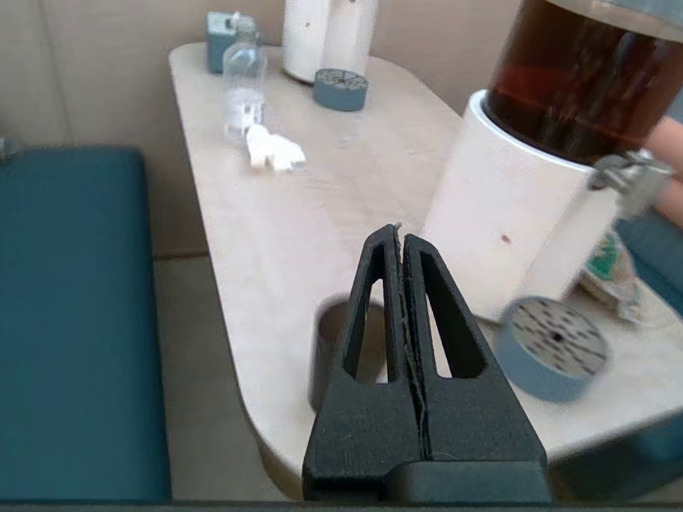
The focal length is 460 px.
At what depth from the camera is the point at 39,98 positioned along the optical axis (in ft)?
4.032

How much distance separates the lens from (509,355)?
1.757 ft

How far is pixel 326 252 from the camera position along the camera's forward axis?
2.179 ft

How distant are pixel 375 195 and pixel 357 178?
0.054 meters

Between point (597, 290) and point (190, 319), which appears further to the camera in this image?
point (190, 319)

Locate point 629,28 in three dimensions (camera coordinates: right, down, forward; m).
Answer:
(0.251, -0.198, 0.400)

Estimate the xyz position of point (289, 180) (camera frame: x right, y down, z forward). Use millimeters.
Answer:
(-88, -129, 798)

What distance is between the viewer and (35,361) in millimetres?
767

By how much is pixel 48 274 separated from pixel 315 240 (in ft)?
1.918

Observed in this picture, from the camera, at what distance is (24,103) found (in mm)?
1225

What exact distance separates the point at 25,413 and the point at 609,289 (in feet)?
2.812

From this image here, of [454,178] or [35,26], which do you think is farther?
[35,26]

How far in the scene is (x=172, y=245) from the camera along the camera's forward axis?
1.677 meters

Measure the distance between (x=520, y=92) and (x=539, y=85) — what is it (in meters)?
0.021

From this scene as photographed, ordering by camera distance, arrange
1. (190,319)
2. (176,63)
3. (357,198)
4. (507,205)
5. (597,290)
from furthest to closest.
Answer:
(190,319) > (176,63) > (357,198) > (597,290) > (507,205)

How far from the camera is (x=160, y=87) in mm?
1313

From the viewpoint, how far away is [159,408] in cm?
76.2

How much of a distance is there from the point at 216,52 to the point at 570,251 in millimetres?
919

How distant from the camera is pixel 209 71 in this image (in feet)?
3.633

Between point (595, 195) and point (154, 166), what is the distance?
131.2cm

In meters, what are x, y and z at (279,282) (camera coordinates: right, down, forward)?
(-0.079, 0.034, 0.601)

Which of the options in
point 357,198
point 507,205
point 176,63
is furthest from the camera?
point 176,63
